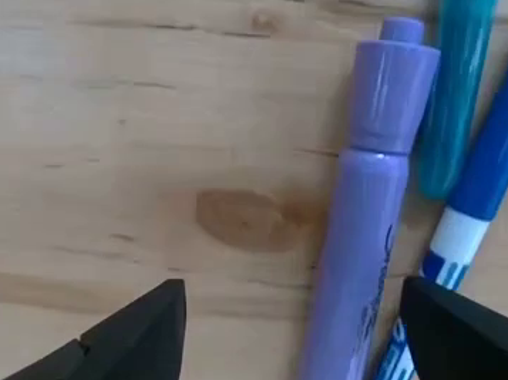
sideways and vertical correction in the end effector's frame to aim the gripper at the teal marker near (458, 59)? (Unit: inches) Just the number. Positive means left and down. [-1.4, -2.1]
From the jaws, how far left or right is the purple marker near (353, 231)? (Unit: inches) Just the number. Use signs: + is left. -0.5
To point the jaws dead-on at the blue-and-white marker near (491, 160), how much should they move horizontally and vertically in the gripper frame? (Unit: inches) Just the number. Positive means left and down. [-1.8, -1.2]
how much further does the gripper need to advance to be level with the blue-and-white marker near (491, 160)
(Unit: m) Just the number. 0.012
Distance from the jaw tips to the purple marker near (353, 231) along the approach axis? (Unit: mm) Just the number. 9
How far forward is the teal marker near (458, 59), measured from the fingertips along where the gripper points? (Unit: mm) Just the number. 15
